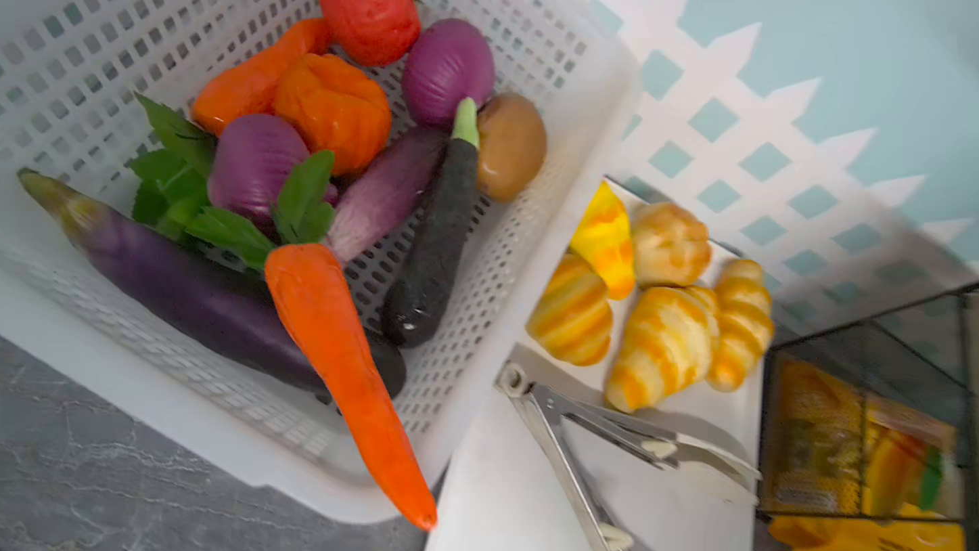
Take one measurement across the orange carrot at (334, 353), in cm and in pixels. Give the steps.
Real size ≈ 12.6 cm
Edge pixels: (291, 244), (395, 505)
Size in pixels = √((395 − 291)² + (505 − 244)²) = 281 px
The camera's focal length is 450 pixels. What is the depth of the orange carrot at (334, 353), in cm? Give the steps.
Distance = focal length × real size / size in pixels = 450 × 12.6 / 281 = 20.2 cm
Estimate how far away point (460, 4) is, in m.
0.343
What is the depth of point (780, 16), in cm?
30.7
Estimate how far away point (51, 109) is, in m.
0.220
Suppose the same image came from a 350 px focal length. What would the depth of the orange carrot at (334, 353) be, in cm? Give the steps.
Distance = focal length × real size / size in pixels = 350 × 12.6 / 281 = 15.7 cm
